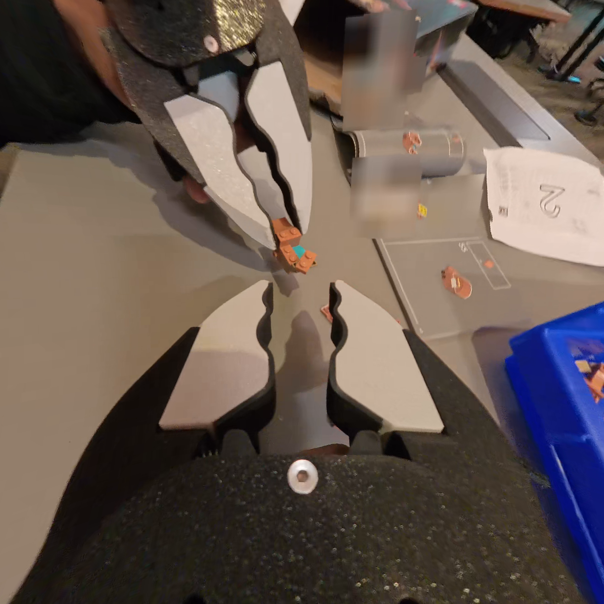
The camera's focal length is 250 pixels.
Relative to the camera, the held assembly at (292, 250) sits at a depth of 175 mm.
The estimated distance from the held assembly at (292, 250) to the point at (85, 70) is 186 mm.
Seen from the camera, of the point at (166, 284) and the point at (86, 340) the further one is the point at (166, 284).
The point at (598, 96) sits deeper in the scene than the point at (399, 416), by 3141 mm.
